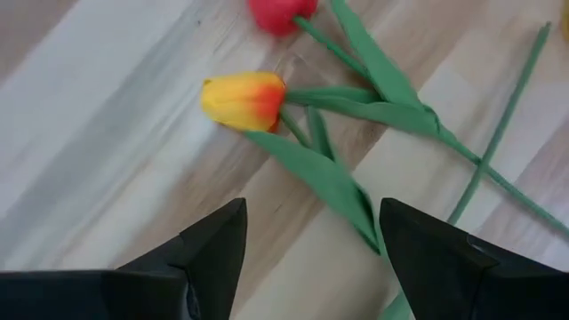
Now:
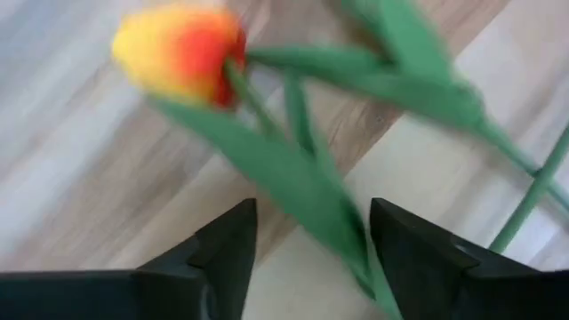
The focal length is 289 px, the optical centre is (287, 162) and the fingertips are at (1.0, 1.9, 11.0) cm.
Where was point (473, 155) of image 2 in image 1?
[436, 153]
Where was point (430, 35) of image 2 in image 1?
[402, 75]
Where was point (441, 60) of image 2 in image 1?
[412, 92]
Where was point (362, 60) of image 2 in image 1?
[359, 96]
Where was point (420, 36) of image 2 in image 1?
[394, 79]
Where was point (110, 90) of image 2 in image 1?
[195, 122]
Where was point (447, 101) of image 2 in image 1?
[418, 118]
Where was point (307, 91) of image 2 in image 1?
[323, 117]
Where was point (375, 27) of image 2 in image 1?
[365, 73]
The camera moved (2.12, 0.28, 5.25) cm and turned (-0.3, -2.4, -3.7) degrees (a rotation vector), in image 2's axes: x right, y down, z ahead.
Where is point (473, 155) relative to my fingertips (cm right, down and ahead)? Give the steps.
In image 1: (436, 153)
Lens distortion: small
Corrected for the turn = (436, 153) rotated by (0.3, 2.4, 3.7) degrees = (452, 162)
Shift in x = 452 − 473 = -21 px
Pixels from centre = 452 − 287 = 165 px
Depth = (focal length × move right − pixels from centre × move ahead) / shift = (289 × 2.12 − 165 × 5.25) / (-21) = (612.68 − 866.25) / (-21) = -253.57 / (-21) = 12.1 cm
Right of the camera = (x − centre x) × depth / focal length = (473 − 287) × 12.1 / 289 = 7.8 cm
Down from the camera = (y − centre y) × depth / focal length = (155 − 162) × 12.1 / 289 = -0.3 cm
Offset = (right, down, depth) − fingertips = (7.8, -0.3, 12.1) − (1.0, 1.9, 11.0) = (6.8, -2.2, 1.1) cm
Between the fingers? no
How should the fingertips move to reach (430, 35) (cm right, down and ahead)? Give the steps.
In image 1: (402, 75)
Lens distortion: small
Corrected for the turn = (402, 75) rotated by (0.3, 2.4, 3.7) degrees = (422, 80)
Shift in y = 80 − 35 = 45 px
Pixels from centre = 80 − 162 = -82 px
Depth = (focal length × move down − pixels from centre × move ahead) / shift = (289 × 0.28 − (-82) × 5.25) / 45 = (80.92 − (-430.5)) / 45 = 511.42 / 45 = 11.4 cm
Right of the camera = (x − centre x) × depth / focal length = (430 − 287) × 11.4 / 289 = 5.6 cm
Down from the camera = (y − centre y) × depth / focal length = (35 − 162) × 11.4 / 289 = -5.0 cm
Offset = (right, down, depth) − fingertips = (5.6, -5.0, 11.4) − (1.0, 1.9, 11.0) = (4.6, -6.9, 0.4) cm
Between the fingers? no
